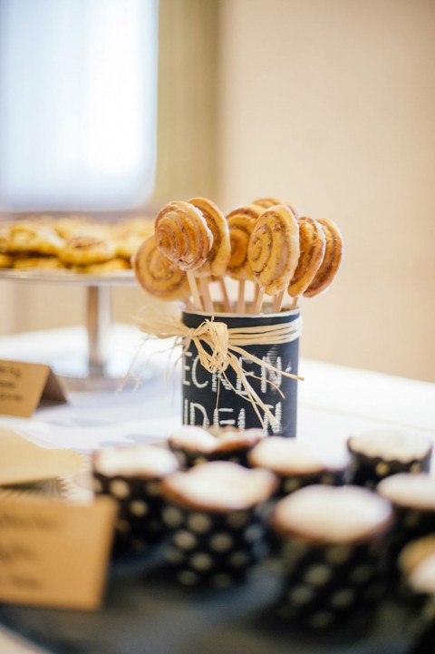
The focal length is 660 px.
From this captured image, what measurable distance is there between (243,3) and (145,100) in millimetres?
659

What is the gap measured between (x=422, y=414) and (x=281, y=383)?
36 cm

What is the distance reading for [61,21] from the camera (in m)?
3.33

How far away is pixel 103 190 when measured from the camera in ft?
11.4

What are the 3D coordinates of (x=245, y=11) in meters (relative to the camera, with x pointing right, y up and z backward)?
(0.13, 1.52, -3.21)

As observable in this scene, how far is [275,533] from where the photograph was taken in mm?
411

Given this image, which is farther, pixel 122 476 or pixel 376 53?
pixel 376 53

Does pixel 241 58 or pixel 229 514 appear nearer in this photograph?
pixel 229 514

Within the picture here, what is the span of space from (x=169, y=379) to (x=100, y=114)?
2.54m

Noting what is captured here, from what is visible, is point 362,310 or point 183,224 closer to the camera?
point 183,224

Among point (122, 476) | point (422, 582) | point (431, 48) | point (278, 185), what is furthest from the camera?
point (278, 185)

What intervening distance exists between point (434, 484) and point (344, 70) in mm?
2794

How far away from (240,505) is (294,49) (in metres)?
3.03

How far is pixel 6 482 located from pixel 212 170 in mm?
2946

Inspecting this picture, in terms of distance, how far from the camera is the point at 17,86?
11.3ft

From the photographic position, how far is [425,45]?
2.68 m

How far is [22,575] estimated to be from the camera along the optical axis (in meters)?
0.45

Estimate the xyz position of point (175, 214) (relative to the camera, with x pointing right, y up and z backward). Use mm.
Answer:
(-49, 131, -772)

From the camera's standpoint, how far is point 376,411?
3.43 ft

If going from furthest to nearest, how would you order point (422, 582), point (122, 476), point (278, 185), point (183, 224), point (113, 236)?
point (278, 185), point (113, 236), point (183, 224), point (122, 476), point (422, 582)

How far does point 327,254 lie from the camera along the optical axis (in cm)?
81

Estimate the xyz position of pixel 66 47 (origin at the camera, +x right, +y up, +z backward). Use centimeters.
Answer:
(-77, 142, -337)

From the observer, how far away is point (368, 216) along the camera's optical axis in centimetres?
296
